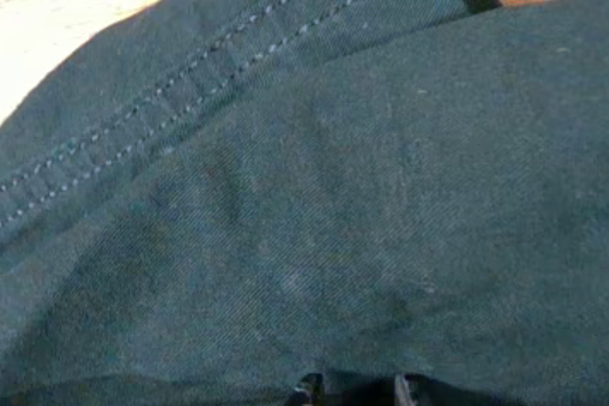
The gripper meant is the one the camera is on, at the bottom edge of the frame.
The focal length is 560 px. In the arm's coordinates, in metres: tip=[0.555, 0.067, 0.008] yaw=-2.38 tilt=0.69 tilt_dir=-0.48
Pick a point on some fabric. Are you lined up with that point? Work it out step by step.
Fabric: pixel (354, 175)
Going straight down, the gripper lands at: (400, 387)
Error right in the image ≈ -0.009 m
Error up in the image ≈ 0.044 m
Image right, in the arm's axes = (cos(yaw), sin(yaw)) = (cos(-2.38), sin(-2.38)) = (-0.724, -0.690)
Image up, in the arm's axes = (-sin(yaw), cos(yaw)) = (0.690, -0.724)
Move = error right × image right + error up × image up = -0.009 × (-0.724, -0.690) + 0.044 × (0.690, -0.724) = (0.037, -0.026) m
Goal = tip + move = (0.555, 0.067) + (0.037, -0.026) = (0.592, 0.041) m
Length of the move = √(0.037² + (-0.026)²) = 0.045 m
Lined up (within 0.02 m)? 0.045 ≥ 0.02, so no
